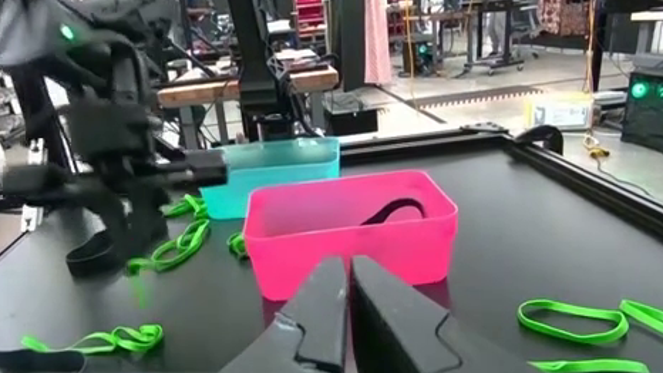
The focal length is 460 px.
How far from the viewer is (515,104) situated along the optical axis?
3.143 metres

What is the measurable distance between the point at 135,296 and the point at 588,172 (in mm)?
577

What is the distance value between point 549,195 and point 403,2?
3659mm

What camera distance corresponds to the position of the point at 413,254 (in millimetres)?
413

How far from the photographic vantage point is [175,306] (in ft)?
1.412

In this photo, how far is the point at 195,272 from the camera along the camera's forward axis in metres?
0.489

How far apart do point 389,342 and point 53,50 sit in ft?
1.151

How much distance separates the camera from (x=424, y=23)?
4.160 metres

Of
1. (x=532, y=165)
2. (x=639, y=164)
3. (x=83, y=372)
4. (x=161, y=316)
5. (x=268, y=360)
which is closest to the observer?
(x=268, y=360)

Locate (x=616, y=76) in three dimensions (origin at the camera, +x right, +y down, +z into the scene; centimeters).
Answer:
(219.7, -84.9, 375.6)

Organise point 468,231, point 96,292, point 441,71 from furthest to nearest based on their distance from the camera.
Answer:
point 441,71, point 468,231, point 96,292

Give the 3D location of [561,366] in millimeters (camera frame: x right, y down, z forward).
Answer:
(150, 119, 310)

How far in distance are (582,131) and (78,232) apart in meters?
3.239

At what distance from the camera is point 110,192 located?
1.185 feet

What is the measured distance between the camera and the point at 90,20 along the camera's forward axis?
36.1 cm

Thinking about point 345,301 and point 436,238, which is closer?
point 345,301

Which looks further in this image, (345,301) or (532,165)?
(532,165)

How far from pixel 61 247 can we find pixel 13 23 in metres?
0.351

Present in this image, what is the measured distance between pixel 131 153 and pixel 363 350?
0.325 m

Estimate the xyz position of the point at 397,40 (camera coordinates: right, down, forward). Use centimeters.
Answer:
(56.0, -125.7, 407.9)

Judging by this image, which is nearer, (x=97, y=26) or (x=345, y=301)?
(x=345, y=301)

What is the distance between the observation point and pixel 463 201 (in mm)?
607

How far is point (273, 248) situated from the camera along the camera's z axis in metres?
0.387
